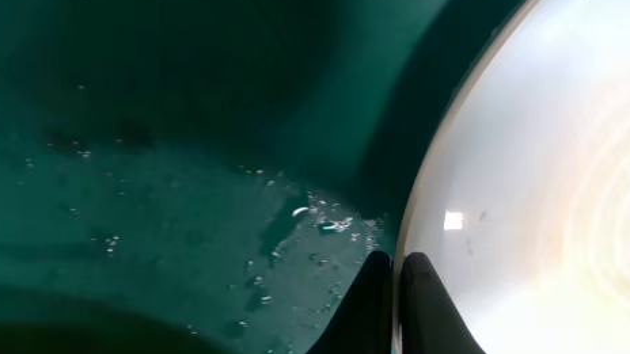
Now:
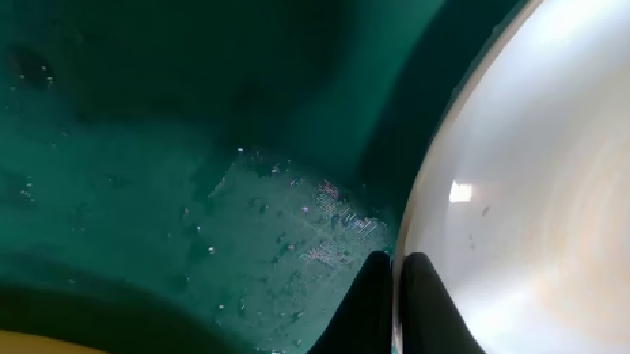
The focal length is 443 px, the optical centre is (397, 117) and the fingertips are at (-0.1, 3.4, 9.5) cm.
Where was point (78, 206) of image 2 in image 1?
[154, 261]
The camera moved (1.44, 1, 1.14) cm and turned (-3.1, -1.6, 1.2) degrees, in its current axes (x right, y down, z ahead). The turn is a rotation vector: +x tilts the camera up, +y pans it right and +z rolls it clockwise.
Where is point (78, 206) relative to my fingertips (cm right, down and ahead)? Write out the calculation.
Match in image 1: (154, 261)
Lens distortion: small
Corrected for the turn = (154, 261) rotated by (3.1, 1.6, -1.2) degrees = (176, 238)
Shift in x = 176 − 78 = 98 px
Pixels from centre = 176 − 397 = -221 px
Depth = (focal length × move right − pixels from centre × move ahead) ÷ shift = (443 × 1.44 − (-221) × 1.14) ÷ 98 = (637.92 − (-251.94)) ÷ 98 = 889.86 ÷ 98 = 9.1 cm
Right of the camera = (x − centre x) × depth ÷ focal length = (78 − 397) × 9.1 ÷ 443 = -6.6 cm
Down from the camera = (y − centre y) × depth ÷ focal length = (206 − 117) × 9.1 ÷ 443 = 1.8 cm
From the fingertips = (right, down, depth) − fingertips = (-6.6, 1.8, 9.1) − (-0.1, 3.4, 9.5) = (-6.5, -1.6, -0.4) cm
Between the fingers? no
